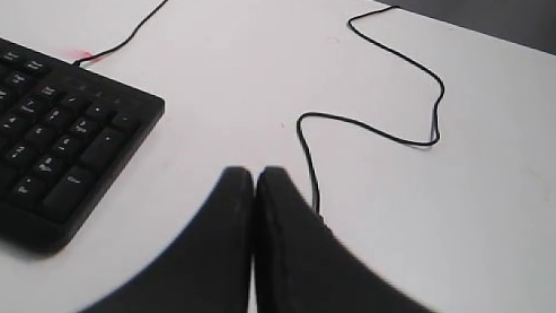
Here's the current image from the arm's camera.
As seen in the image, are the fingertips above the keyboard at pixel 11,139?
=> No.
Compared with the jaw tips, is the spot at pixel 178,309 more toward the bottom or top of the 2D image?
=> Bottom.
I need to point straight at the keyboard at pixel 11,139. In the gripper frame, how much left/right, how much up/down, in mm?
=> Left: 143 millimetres and down: 80 millimetres.
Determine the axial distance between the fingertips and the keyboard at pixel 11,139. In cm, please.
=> 20.8 centimetres.
